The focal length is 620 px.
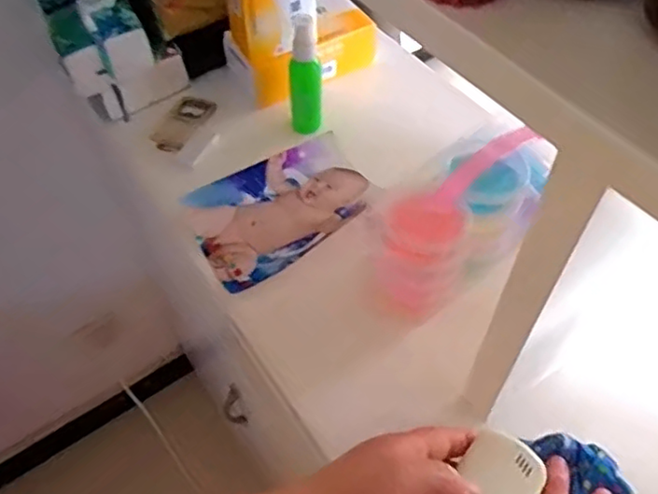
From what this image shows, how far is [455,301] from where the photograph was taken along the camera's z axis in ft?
1.750

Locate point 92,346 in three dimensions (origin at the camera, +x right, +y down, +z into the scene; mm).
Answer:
(-454, 191, 1172)

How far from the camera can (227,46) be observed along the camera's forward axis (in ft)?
2.282

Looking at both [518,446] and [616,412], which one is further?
[616,412]

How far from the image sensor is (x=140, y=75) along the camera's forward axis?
640mm

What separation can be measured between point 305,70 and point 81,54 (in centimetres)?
22.0

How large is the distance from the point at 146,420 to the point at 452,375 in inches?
41.45

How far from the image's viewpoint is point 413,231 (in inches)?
19.21

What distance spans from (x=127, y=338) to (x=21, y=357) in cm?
19.4

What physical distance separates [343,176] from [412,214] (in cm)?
15.9

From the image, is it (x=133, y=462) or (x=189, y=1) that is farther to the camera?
(x=133, y=462)

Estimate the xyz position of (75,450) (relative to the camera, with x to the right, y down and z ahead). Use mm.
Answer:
(-557, 445, 1348)

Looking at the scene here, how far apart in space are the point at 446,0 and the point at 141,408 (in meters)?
1.298

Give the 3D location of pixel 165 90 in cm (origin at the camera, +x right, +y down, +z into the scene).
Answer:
(-18.3, -17.6, 67.5)

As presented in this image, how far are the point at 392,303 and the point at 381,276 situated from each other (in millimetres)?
24

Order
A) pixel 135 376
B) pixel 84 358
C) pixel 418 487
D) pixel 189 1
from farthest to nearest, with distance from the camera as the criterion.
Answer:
1. pixel 135 376
2. pixel 84 358
3. pixel 189 1
4. pixel 418 487

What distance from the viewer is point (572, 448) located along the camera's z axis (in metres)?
0.444

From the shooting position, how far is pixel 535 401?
507mm

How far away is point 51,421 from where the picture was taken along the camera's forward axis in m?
1.212

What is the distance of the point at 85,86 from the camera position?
0.610m

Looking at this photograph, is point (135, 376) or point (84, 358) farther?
point (135, 376)

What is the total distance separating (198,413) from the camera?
4.695 ft

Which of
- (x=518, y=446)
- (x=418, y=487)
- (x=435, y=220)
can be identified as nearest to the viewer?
(x=418, y=487)
